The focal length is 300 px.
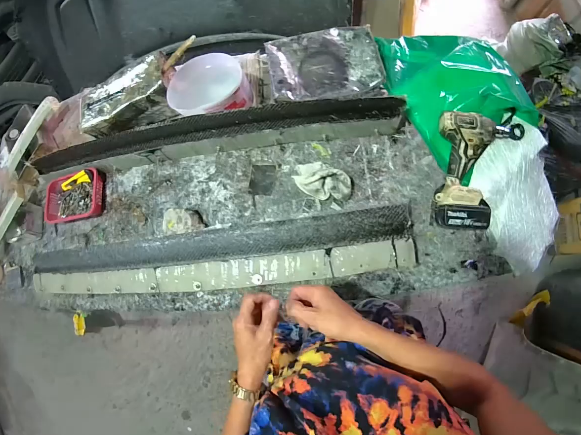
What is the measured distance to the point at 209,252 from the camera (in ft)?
1.990

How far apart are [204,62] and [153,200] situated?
0.349m

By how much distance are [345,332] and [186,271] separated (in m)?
0.352

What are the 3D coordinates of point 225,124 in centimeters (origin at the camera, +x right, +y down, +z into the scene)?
(-13.9, -19.5, 60.9)

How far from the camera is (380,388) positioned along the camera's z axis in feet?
0.991

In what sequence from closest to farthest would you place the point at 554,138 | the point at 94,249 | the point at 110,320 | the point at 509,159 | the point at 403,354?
1. the point at 403,354
2. the point at 509,159
3. the point at 94,249
4. the point at 110,320
5. the point at 554,138

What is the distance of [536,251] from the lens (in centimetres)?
52.9

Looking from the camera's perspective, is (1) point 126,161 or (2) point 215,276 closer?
(2) point 215,276

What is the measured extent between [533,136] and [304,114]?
55.5 centimetres

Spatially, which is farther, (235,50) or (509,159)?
(235,50)

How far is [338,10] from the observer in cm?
116.4

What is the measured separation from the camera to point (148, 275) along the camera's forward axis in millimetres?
599

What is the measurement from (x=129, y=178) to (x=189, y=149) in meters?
0.215

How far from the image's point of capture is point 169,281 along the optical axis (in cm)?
58.9

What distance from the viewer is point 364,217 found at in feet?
1.865

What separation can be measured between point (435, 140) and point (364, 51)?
24.8 centimetres

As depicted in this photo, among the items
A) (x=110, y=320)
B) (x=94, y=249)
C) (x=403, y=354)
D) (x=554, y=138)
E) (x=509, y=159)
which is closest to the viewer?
(x=403, y=354)

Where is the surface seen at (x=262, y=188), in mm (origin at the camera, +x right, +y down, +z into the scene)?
(-61, -63, 659)

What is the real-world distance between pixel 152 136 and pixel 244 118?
0.226m

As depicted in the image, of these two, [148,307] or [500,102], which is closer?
[500,102]

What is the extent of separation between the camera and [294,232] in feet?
1.913

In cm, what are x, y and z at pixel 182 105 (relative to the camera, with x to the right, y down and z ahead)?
(-23.7, -23.9, 59.1)

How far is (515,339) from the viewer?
115.9 centimetres
